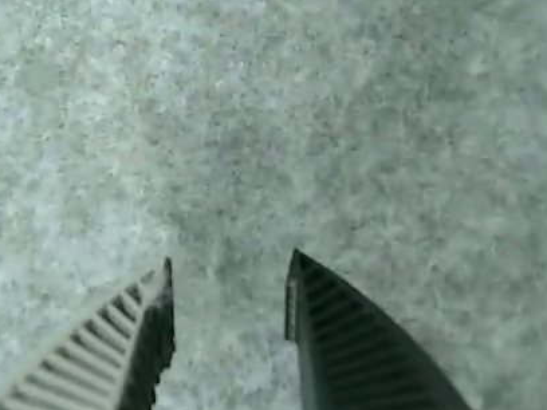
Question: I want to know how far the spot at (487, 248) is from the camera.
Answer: 0.144m

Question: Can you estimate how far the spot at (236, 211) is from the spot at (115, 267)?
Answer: 0.031m

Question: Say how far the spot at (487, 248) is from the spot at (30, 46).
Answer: 0.115m

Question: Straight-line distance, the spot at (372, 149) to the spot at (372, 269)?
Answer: 0.028m

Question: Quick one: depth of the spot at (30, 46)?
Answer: 0.134m

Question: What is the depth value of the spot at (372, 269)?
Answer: 0.143m

